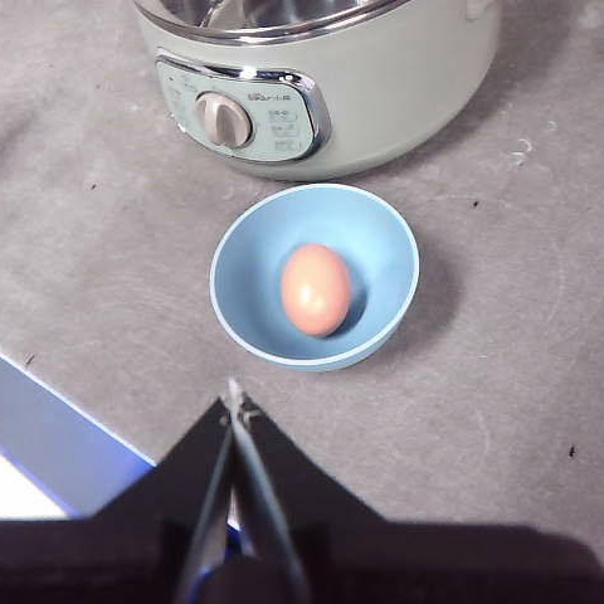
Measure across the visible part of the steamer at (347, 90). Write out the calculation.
Actual size ≈ 21.0 cm
Edge pixels: (161, 90), (476, 90)
Size in the image = 476 - 161 = 315 px
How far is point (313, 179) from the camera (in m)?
0.410
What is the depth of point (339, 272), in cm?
34.4
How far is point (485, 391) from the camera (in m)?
0.324
